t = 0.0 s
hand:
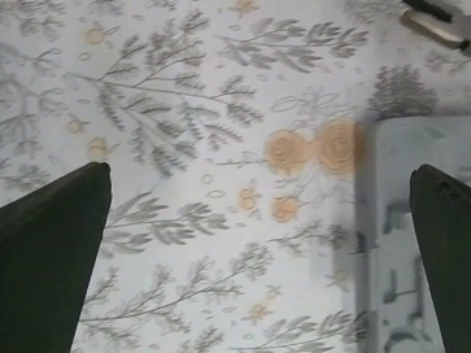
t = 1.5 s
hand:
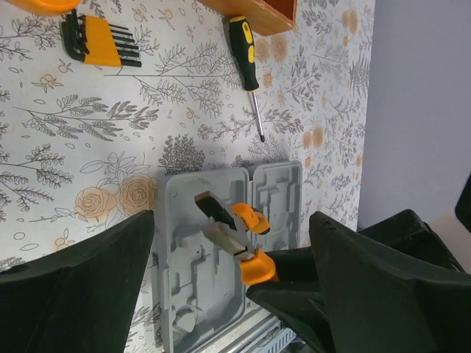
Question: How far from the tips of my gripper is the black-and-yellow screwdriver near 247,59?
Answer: Around 24.2 cm.

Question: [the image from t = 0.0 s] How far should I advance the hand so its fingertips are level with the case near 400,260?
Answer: Around 6.6 cm.

